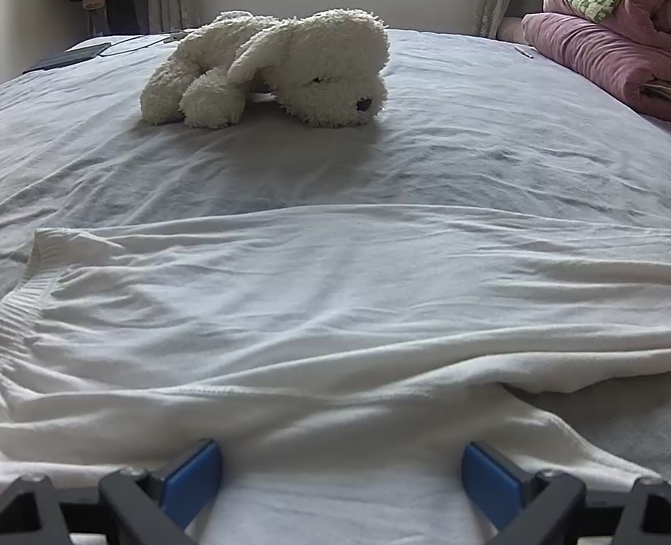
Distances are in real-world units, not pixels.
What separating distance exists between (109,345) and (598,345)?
217 millimetres

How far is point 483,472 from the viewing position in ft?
0.391

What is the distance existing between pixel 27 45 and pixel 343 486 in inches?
93.06

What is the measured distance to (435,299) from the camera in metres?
0.213

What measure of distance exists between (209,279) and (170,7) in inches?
92.46

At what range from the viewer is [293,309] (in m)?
0.204

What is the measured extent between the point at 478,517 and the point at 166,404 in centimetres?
11.1

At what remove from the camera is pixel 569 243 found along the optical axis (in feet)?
0.873

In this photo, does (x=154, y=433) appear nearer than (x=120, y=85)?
Yes

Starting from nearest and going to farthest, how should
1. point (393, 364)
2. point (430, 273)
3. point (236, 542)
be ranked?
point (236, 542), point (393, 364), point (430, 273)

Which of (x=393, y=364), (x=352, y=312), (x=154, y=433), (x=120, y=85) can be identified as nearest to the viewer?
(x=154, y=433)

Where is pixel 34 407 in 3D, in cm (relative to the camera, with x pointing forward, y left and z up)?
(14.8, 12.0, -4.9)

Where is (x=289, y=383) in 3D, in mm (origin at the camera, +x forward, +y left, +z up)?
(158, 16, -39)

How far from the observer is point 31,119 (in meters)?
0.556

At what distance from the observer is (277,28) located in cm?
38.2

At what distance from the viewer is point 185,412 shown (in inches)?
5.73

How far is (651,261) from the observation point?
259 mm

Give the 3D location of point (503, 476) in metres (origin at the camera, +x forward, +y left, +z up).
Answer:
(0.107, -0.045, -0.053)

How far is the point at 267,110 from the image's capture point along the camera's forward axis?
458 mm

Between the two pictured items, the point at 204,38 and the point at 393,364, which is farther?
the point at 204,38

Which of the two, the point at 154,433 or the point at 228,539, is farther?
the point at 154,433

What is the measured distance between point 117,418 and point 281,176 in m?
0.221
